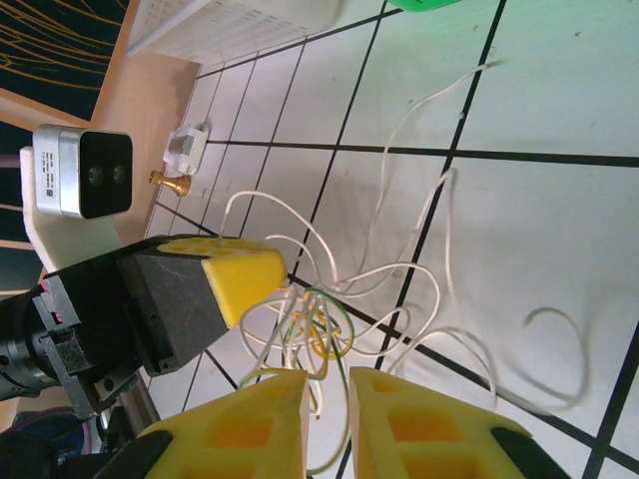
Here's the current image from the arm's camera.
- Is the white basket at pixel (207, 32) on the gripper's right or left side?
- Left
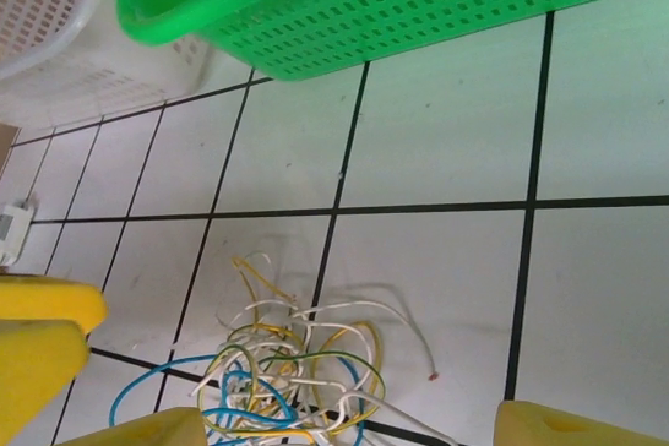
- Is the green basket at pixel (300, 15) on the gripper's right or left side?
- Left
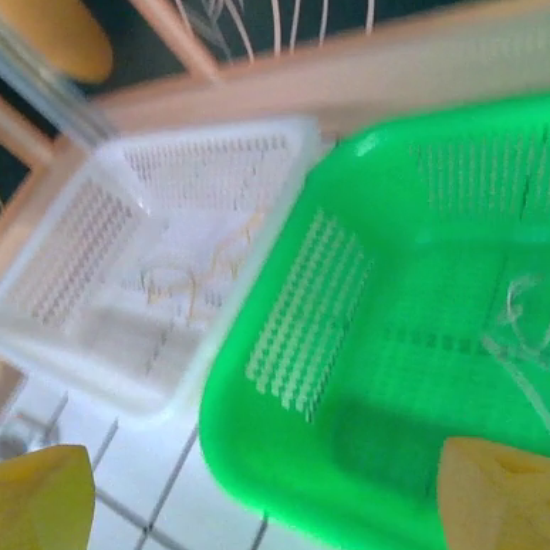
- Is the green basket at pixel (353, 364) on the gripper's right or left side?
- Right
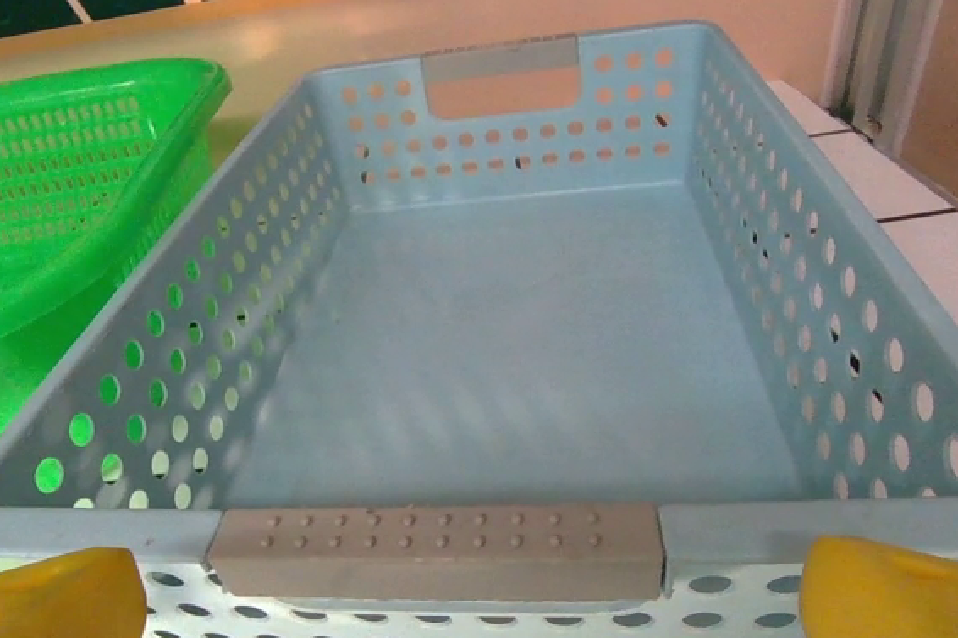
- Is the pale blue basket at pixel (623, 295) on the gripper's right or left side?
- Right
